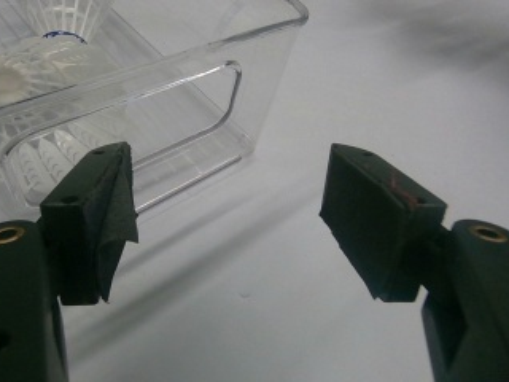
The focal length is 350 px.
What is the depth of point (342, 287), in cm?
15.4
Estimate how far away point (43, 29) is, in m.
0.18
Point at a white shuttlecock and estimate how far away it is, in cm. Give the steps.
Position in the image: (56, 16)
Edge pixels: (27, 20), (102, 20)
Apparent span = 102 - 27 = 75 px
Physical span ~ 3.9 cm
Depth = focal length * physical span / apparent span = 350 * 3.9 / 75 = 18.2 cm
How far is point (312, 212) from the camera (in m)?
0.18
